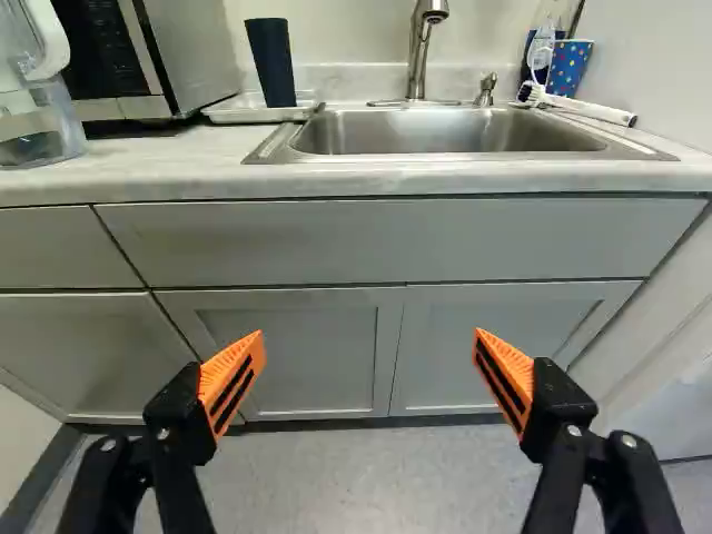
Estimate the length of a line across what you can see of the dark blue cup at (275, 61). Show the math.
Real size ≈ 7.7 cm
Edge pixels: (255, 64), (290, 60)
Size in pixels = √((290 - 255)² + (64 - 60)²) = 35 px
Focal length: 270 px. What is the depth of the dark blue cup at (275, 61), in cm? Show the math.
Depth = focal length · real size / size in pixels = 270 · 7.7 / 35 = 59.4 cm
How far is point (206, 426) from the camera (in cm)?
11.8
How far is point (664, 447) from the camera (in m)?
0.75
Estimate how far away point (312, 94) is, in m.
0.78
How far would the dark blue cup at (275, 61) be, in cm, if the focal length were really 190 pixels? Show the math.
Depth = focal length · real size / size in pixels = 190 · 7.7 / 35 = 41.8 cm
